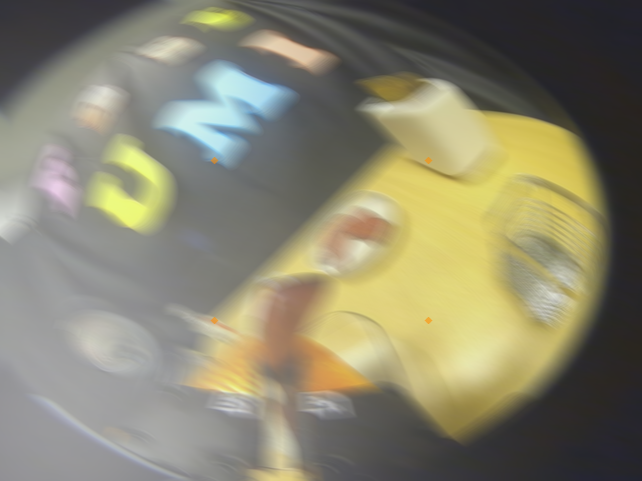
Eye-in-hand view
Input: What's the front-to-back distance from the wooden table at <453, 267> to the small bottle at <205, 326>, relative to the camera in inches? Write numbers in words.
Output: eight inches
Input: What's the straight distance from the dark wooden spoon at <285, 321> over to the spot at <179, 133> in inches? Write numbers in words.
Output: twenty-eight inches
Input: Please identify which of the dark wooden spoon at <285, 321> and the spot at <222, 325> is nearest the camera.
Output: the dark wooden spoon at <285, 321>
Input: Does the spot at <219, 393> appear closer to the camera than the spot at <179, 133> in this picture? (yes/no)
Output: yes
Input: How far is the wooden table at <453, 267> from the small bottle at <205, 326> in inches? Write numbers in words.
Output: twenty-two inches
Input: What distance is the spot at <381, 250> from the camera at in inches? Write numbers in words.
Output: fourteen inches
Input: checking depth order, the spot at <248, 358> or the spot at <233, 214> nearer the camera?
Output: the spot at <248, 358>
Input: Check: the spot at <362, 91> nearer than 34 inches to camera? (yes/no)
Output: yes
